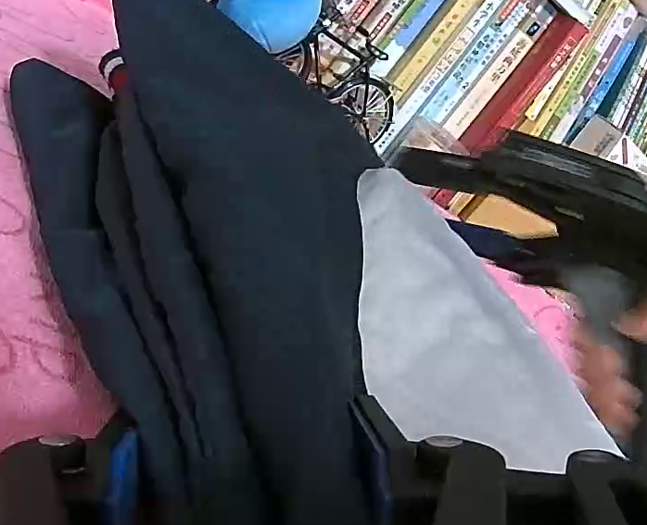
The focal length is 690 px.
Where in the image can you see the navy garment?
(232, 205)

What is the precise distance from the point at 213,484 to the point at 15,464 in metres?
0.05

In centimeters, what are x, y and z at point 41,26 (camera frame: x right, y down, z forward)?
(-14.8, -12.6, 33.1)

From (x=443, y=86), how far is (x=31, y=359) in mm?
526

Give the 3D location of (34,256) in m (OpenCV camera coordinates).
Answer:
(-0.082, -0.002, 0.185)

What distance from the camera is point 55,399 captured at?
150mm

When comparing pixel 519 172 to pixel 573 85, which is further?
pixel 573 85

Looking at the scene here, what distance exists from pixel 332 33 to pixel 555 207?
0.998 ft

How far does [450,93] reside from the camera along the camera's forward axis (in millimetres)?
616

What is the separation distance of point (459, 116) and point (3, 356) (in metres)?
0.54

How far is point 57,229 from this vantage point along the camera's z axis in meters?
0.18

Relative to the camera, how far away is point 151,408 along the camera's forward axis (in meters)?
0.14

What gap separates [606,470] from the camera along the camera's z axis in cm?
9.0

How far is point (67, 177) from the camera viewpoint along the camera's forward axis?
0.20 m

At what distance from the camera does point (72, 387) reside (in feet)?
0.51

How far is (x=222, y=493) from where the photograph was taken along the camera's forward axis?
0.13m

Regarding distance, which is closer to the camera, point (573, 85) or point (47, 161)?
point (47, 161)

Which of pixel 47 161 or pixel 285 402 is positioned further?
pixel 47 161
